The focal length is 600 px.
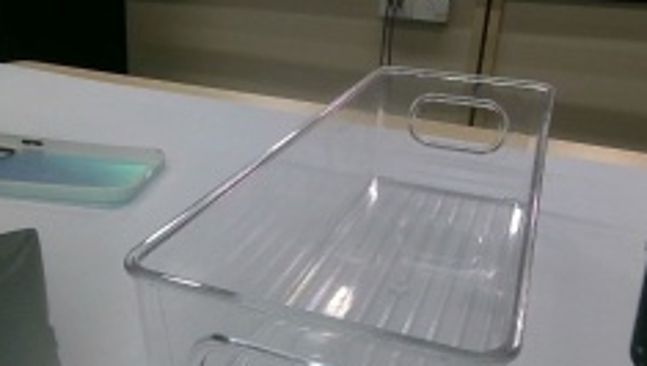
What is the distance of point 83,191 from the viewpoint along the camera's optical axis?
350 mm

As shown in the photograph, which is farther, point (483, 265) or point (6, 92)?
point (6, 92)

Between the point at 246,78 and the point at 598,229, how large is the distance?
58.44 inches

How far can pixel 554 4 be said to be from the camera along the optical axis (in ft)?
4.67

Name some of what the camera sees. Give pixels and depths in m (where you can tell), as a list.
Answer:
- phone case (53,171): 0.383 m
- clear bin (323,331)

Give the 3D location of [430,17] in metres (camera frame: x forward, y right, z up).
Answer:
(1.495, 0.259, 0.401)

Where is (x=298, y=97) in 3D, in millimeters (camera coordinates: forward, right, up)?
(1706, -73, 240)

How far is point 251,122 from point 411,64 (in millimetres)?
1155

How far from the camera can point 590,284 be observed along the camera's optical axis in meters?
0.29

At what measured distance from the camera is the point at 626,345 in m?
0.25

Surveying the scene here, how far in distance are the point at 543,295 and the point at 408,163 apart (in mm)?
130

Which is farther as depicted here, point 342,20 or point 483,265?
point 342,20

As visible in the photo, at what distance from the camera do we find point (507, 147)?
1.164 feet

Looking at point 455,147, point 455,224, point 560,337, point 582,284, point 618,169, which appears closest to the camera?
point 560,337

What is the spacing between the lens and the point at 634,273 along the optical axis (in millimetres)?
298

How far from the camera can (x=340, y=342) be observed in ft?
0.45

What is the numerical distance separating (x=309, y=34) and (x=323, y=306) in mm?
1435

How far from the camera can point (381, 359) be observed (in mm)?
134
